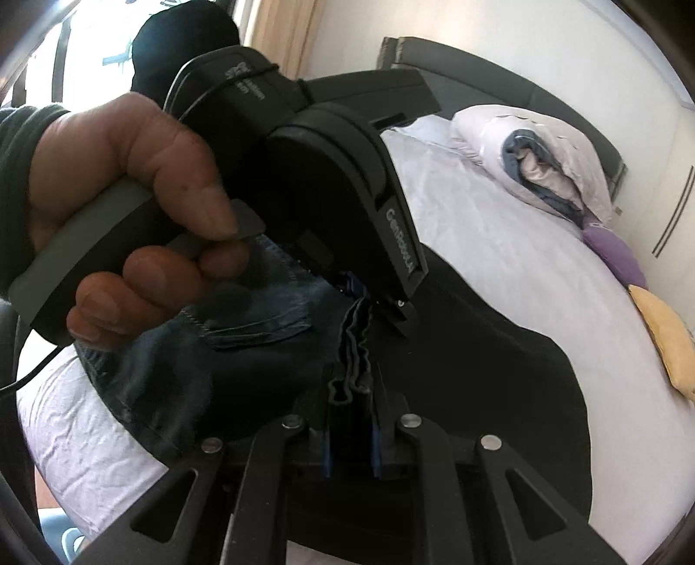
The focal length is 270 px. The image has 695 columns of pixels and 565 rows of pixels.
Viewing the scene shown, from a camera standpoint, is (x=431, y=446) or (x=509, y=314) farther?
(x=509, y=314)

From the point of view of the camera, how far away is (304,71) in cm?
137.7

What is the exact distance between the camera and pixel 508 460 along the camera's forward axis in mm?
54

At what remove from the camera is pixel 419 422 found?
0.242 ft

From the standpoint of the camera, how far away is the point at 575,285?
1.343ft

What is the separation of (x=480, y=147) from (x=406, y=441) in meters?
1.080

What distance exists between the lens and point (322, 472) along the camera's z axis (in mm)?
61

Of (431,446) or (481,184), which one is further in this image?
(481,184)

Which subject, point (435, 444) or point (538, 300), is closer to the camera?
point (435, 444)

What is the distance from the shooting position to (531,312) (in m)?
0.311

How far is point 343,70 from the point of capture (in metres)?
1.406

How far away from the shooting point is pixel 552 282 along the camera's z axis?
1.271ft

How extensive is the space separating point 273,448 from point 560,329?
41.3 cm

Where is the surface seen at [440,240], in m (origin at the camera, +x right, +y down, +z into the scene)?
(0.139, -0.087, 0.379)

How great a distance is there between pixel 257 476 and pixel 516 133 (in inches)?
40.83

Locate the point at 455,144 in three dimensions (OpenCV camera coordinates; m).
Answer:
(0.492, -0.709, 1.003)

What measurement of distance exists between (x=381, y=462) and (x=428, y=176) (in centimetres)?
68.2

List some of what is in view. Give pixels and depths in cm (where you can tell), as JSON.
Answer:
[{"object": "sheet", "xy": [521, 270], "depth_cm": 38.4}, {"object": "pants", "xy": [478, 391]}]
